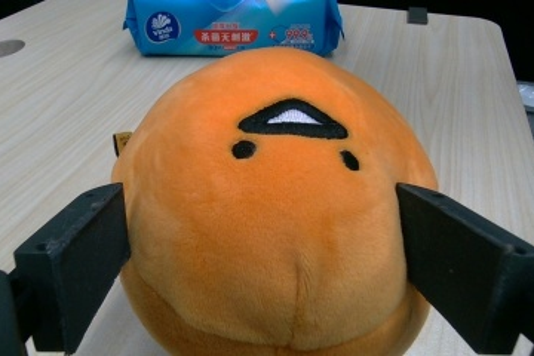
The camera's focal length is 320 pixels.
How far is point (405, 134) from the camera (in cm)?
10.2
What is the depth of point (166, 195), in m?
0.080
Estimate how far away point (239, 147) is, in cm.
8.1
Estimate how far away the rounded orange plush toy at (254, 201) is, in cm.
8.5
